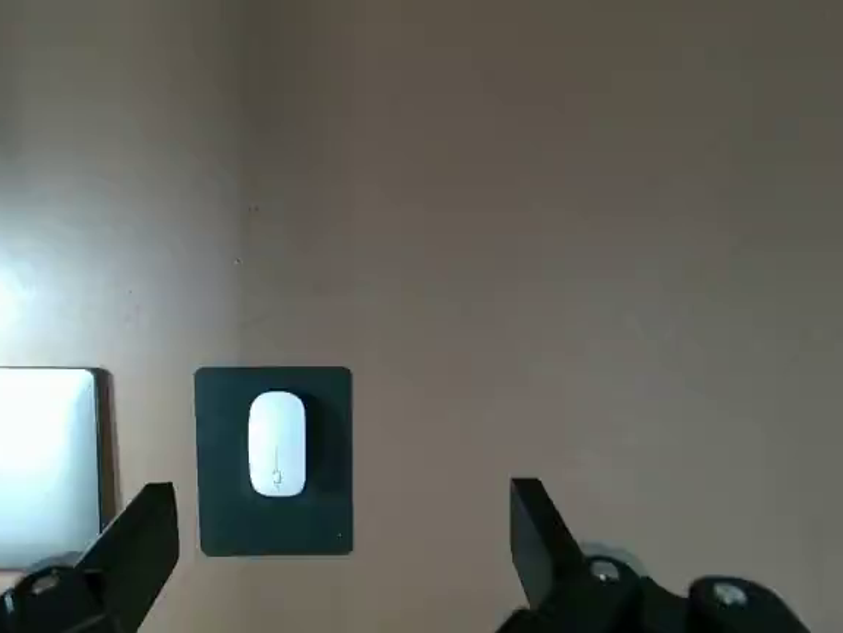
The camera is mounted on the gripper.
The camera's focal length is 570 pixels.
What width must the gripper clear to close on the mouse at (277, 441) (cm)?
5.8

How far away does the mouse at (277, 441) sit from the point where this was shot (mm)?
565

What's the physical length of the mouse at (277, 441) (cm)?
10.7

